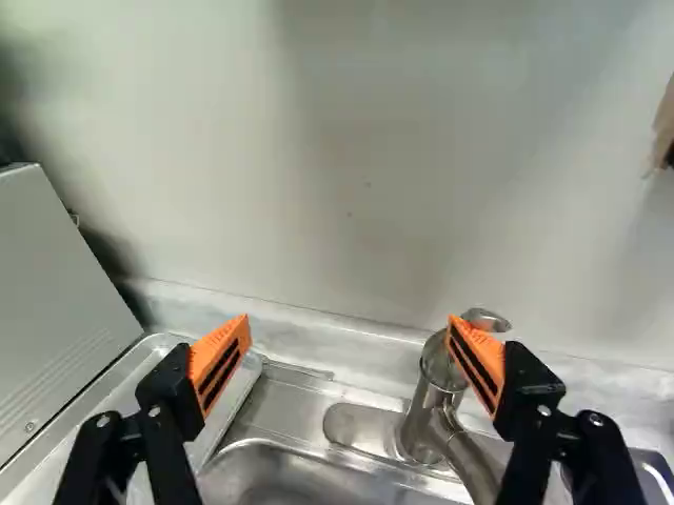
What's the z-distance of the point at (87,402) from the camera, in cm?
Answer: 35.6
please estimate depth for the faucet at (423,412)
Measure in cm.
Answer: 25.6
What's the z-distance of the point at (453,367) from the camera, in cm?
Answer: 22.0
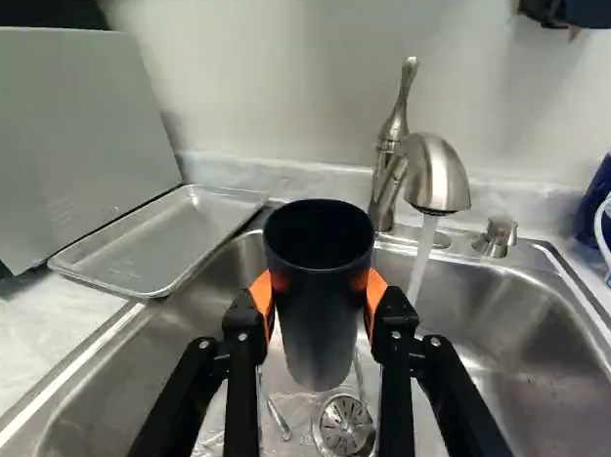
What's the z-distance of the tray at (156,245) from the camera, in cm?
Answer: 43.6
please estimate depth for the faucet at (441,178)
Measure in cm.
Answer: 18.3
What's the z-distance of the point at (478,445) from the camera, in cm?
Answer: 7.2
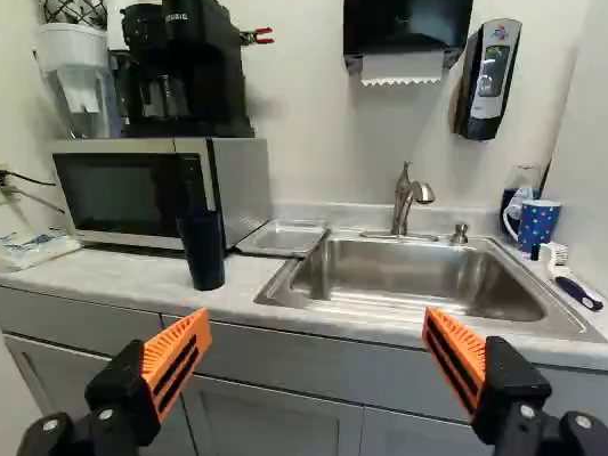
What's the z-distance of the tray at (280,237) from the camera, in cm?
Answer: 95.2
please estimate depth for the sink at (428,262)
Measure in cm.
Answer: 87.1
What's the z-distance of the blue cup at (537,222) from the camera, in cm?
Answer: 73.6
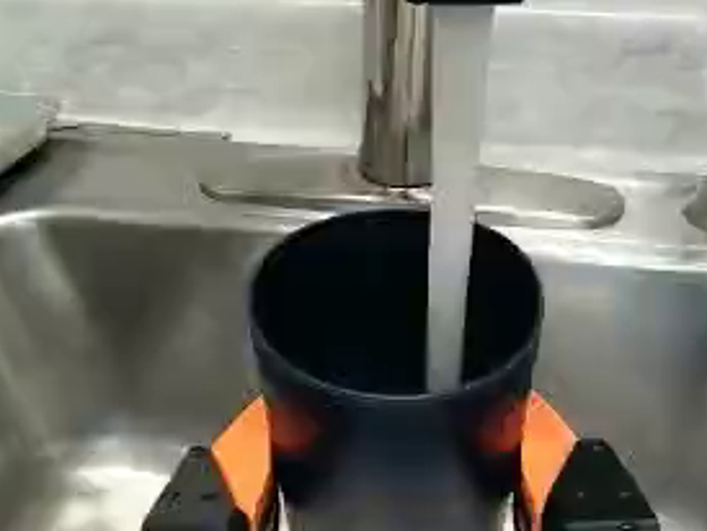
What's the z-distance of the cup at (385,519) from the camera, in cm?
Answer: 13.4
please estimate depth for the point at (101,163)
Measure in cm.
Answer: 43.6
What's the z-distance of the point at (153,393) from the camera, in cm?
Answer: 43.7
